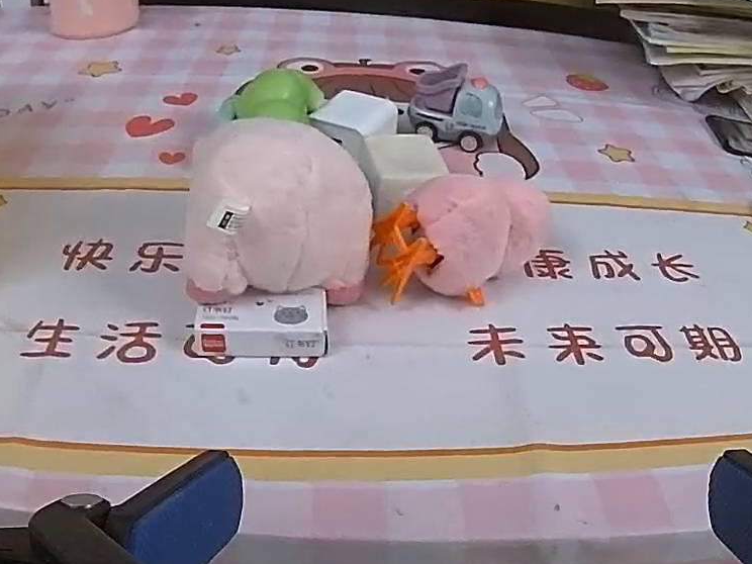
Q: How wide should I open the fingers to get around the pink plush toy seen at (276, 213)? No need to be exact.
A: roughly 3 inches
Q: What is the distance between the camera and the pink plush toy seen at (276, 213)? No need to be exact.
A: Roughly 11 inches from the viewpoint.
